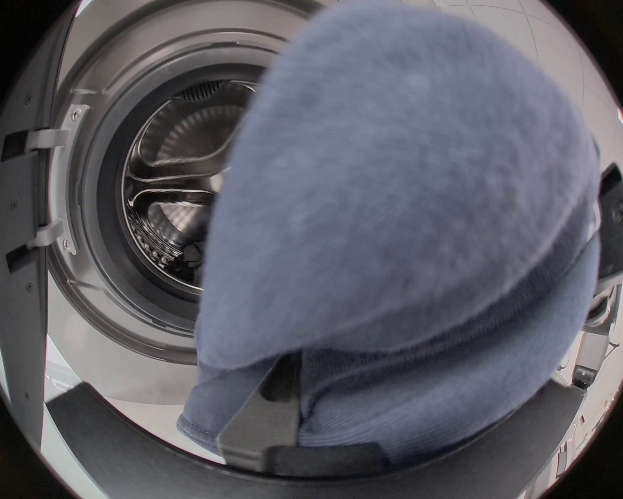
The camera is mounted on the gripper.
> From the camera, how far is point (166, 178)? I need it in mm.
About 288 millimeters
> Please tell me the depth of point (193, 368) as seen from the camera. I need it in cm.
About 20.4 centimeters
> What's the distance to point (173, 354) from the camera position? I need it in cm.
About 17.5 centimeters
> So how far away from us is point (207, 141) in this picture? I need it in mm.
About 305 millimeters
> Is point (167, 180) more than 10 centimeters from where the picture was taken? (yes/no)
Yes
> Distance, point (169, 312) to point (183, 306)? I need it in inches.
About 1.1 inches
